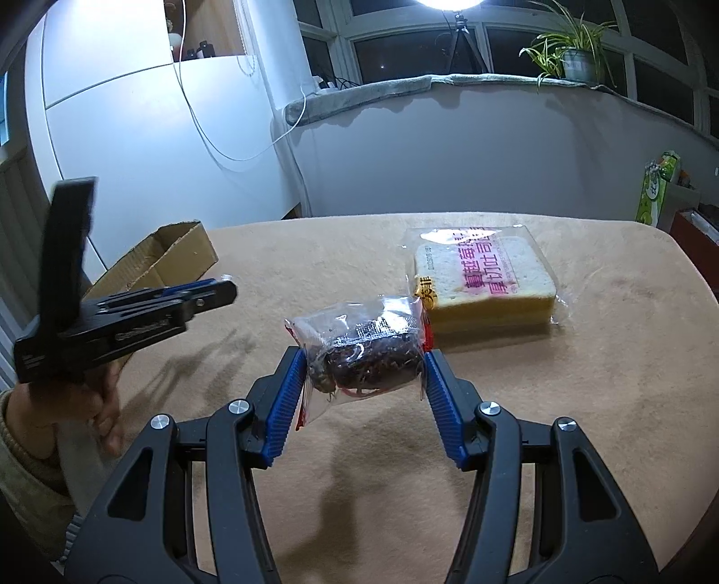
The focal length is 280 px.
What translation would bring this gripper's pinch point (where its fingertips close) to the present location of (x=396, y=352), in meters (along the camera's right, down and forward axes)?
(0.013, -0.009, -0.020)

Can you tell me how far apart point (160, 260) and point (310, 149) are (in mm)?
603

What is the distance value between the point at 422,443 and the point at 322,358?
0.077 meters

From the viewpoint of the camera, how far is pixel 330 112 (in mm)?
652

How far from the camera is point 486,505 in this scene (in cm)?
4.0

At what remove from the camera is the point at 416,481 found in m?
0.114

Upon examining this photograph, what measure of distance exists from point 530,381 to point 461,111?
2.142 ft

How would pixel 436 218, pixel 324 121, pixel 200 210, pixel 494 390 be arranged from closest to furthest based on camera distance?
pixel 494 390 < pixel 436 218 < pixel 200 210 < pixel 324 121

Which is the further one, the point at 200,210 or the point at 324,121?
the point at 324,121

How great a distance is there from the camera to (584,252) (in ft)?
0.714

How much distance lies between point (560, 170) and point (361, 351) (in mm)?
757

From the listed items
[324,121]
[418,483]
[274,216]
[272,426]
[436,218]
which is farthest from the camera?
[274,216]

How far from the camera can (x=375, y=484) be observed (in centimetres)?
11.7

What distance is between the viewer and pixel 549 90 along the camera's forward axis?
1.402 feet

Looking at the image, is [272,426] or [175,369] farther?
[175,369]

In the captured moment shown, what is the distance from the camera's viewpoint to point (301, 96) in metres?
0.786

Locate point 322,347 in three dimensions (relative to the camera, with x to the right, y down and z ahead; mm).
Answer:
(-16, 27, 114)

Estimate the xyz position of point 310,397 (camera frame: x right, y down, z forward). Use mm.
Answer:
(-23, 52, 117)

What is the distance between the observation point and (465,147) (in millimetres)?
607

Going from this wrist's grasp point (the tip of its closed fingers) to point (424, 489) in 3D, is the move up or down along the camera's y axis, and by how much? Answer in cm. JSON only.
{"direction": "down", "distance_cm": 6.8}

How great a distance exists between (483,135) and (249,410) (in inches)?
28.76

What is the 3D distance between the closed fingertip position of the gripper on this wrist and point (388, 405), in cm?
4.8

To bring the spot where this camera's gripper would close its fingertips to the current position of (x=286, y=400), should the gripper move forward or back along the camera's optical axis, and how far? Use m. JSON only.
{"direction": "back", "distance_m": 0.044}

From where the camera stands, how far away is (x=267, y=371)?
0.193 meters

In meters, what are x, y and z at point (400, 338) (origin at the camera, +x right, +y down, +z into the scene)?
(0.016, 0.023, 0.112)

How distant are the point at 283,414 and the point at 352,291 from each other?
6.79 inches
